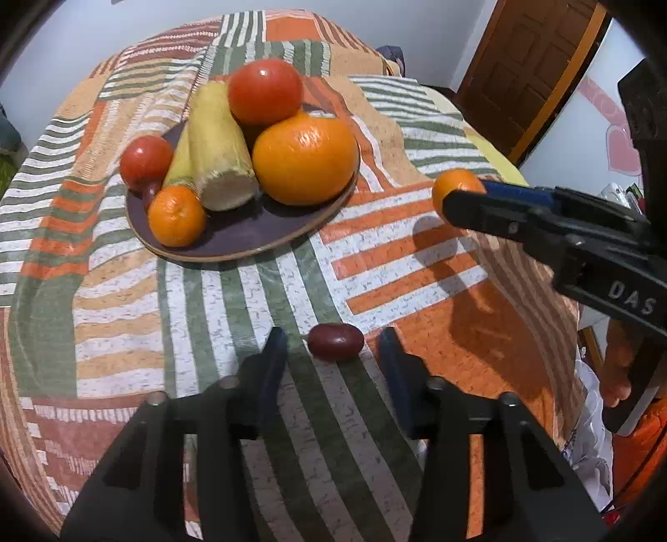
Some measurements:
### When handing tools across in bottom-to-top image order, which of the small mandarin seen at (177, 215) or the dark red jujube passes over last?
the small mandarin

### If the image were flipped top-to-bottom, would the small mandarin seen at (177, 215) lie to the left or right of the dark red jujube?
left

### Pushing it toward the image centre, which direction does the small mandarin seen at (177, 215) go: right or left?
right

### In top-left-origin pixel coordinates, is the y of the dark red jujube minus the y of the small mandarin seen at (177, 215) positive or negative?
positive

